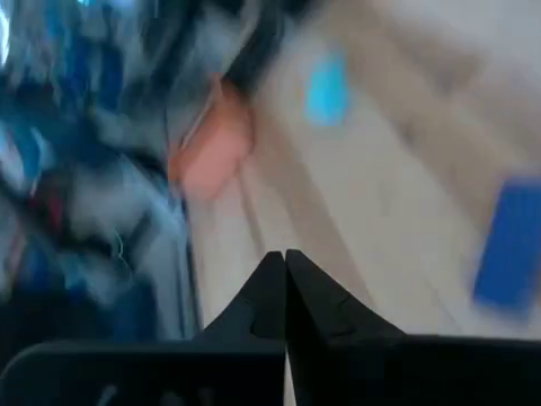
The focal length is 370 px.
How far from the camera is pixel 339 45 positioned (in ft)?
1.256

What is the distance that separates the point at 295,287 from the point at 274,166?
32.8 cm

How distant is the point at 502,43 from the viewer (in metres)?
0.252

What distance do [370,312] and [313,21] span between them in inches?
17.10

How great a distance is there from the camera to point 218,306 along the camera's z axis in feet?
1.302

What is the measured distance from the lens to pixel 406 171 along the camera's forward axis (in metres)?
0.276

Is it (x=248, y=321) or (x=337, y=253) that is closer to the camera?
(x=248, y=321)

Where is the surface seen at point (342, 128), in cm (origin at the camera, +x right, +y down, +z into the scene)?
(6.5, -6.9, 34.1)

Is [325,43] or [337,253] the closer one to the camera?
[337,253]

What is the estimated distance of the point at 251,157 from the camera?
0.443 metres

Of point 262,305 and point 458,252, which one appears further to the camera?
point 458,252

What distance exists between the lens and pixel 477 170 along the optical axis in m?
0.238

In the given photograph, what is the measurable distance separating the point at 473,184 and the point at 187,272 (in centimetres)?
35.1

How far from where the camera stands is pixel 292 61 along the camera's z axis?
1.443 feet

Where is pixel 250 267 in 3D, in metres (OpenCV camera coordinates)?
(-0.021, 0.067, 0.377)

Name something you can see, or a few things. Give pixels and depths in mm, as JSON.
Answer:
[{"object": "blue block", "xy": [517, 244], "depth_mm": 208}]

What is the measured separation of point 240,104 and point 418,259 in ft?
1.091

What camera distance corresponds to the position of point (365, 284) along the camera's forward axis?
271mm
